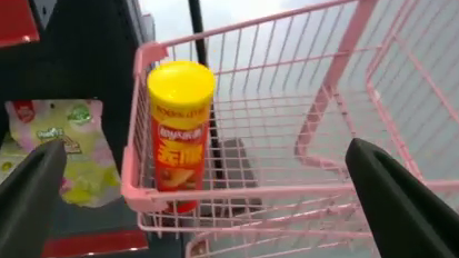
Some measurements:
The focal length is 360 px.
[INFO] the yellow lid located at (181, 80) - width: 0.066 metres
